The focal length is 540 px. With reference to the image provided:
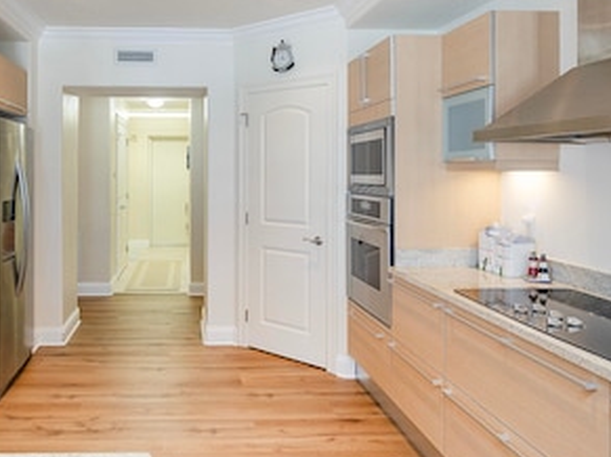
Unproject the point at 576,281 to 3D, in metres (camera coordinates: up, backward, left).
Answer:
(-0.21, -2.61, -1.19)

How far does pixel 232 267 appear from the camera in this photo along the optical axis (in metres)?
4.45

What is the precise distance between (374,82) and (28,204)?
2433 mm

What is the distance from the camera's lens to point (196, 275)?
6.19 m

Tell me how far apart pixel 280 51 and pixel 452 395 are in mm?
2632

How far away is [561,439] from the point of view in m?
1.80

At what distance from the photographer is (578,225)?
2604 mm

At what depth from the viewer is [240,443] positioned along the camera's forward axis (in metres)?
2.93

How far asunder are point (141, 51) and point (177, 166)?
18.1 feet

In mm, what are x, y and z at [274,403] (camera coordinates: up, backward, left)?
(-1033, -3427, 215)

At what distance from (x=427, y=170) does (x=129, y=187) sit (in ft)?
22.6

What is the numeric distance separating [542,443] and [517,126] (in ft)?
3.59

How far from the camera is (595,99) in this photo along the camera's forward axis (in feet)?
6.08

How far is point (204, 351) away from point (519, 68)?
301 centimetres

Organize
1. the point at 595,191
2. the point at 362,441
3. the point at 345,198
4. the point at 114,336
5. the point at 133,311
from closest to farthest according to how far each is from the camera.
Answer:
the point at 595,191, the point at 362,441, the point at 345,198, the point at 114,336, the point at 133,311

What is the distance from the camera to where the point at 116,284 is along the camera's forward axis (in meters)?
6.45

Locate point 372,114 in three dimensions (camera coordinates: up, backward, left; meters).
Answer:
(0.72, -3.28, -0.39)

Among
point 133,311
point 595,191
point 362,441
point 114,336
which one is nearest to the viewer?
point 595,191

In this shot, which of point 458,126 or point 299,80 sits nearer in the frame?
point 458,126

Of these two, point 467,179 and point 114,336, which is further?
point 114,336

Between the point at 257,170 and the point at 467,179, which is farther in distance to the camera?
the point at 257,170

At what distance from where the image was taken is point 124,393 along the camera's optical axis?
136 inches

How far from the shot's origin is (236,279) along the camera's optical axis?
4423 mm
